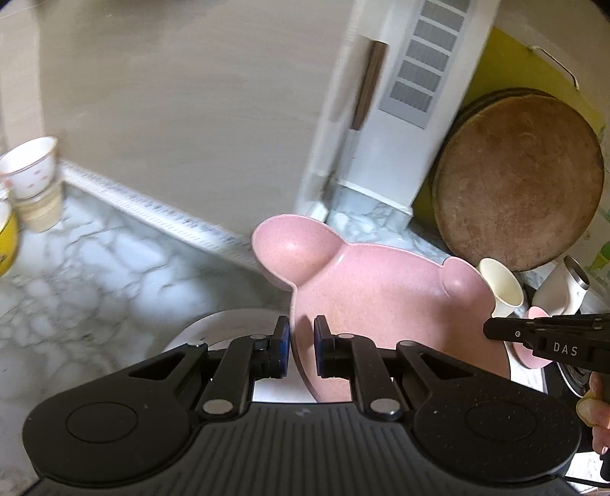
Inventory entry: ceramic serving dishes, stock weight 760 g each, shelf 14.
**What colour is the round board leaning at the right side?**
Brown

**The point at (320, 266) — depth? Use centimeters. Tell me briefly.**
The camera is 20.5 cm from the point at (320, 266).

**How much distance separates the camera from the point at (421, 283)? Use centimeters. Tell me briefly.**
It's about 21.6 cm away.

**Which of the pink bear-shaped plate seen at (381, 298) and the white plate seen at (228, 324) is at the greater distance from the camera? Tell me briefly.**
The white plate, by depth.

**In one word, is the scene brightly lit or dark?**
Bright

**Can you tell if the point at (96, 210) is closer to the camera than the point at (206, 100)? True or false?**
false

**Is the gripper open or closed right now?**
The gripper looks open, with a gap between its black fingers.

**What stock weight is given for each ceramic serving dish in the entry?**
760 g each

